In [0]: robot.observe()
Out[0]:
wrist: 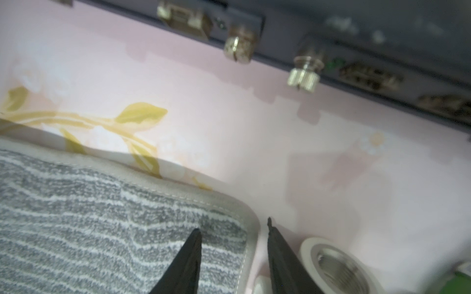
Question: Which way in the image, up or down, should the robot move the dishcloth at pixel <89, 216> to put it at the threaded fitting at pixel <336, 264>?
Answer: down

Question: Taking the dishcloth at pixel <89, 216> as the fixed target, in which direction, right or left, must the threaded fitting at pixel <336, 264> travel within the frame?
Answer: left

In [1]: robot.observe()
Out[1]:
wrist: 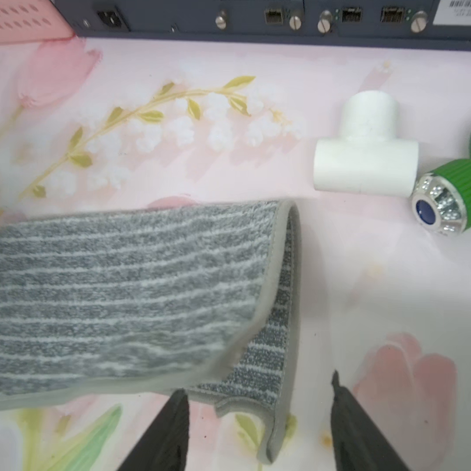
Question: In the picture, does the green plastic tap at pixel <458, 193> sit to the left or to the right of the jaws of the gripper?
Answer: right

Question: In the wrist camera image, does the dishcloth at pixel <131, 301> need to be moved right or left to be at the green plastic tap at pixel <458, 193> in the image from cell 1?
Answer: right

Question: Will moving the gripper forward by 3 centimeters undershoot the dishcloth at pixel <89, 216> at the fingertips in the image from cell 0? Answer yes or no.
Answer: no

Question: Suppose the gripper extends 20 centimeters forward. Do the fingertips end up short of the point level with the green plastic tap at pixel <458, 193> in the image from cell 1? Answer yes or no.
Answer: no

